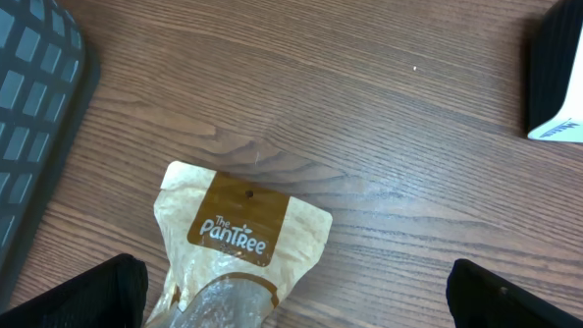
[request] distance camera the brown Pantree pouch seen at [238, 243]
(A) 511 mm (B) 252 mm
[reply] (B)
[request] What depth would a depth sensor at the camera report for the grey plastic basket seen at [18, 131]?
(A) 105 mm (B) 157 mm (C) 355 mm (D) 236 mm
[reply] (D)
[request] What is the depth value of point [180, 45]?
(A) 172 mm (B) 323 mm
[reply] (B)
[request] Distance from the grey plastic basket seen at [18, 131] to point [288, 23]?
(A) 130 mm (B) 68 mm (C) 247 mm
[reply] (C)
